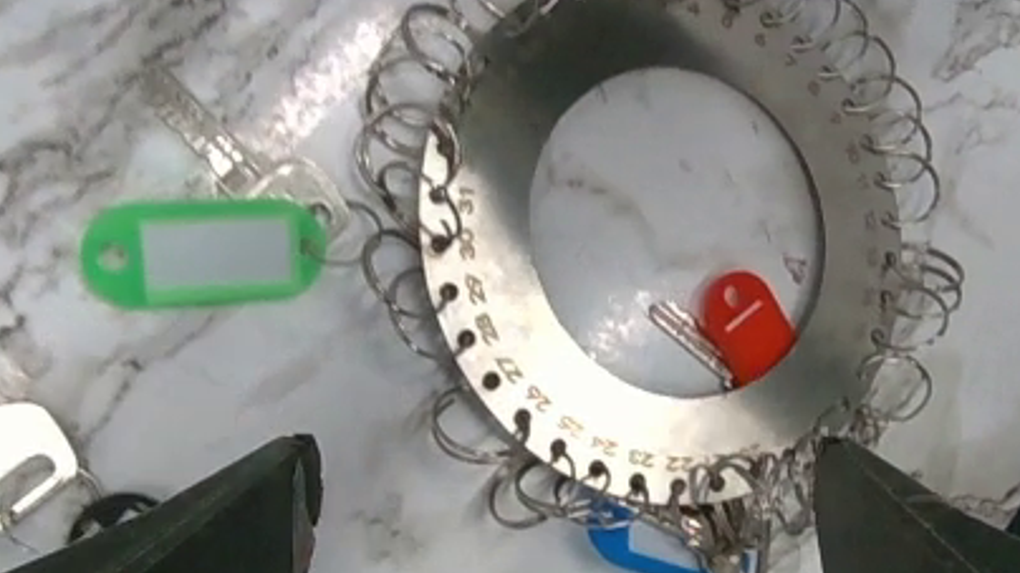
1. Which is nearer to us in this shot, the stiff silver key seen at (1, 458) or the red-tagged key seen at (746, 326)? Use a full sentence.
Between the stiff silver key seen at (1, 458) and the red-tagged key seen at (746, 326), the one more in the foreground is the stiff silver key.
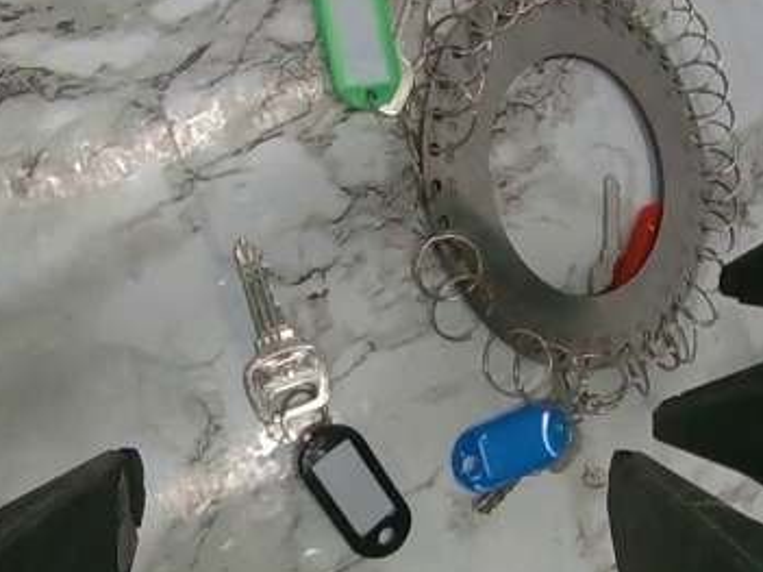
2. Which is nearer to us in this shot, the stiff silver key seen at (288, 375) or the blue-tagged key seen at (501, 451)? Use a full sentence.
Between the stiff silver key seen at (288, 375) and the blue-tagged key seen at (501, 451), the one more in the foreground is the stiff silver key.
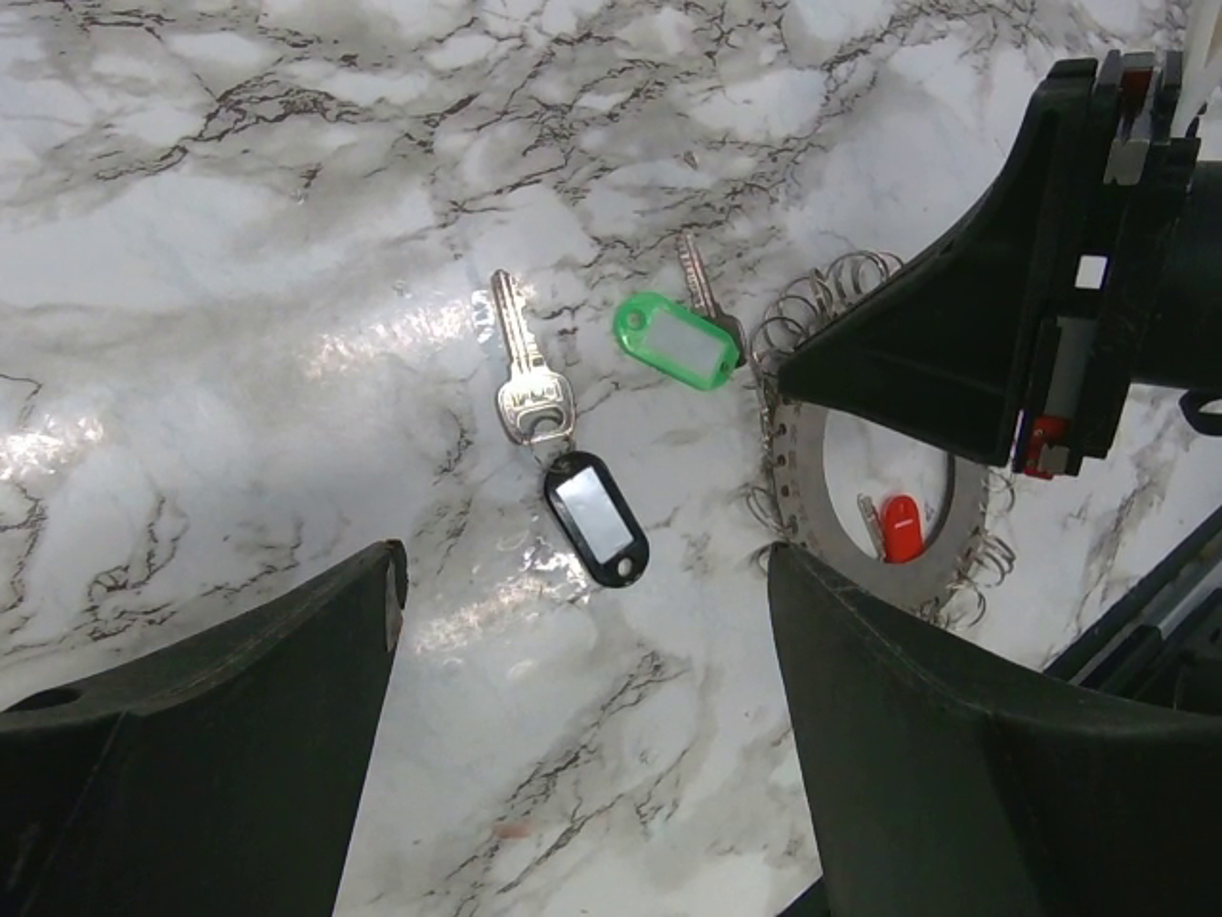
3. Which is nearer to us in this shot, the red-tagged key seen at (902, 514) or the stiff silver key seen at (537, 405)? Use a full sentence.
Between the red-tagged key seen at (902, 514) and the stiff silver key seen at (537, 405), the one more in the foreground is the stiff silver key.
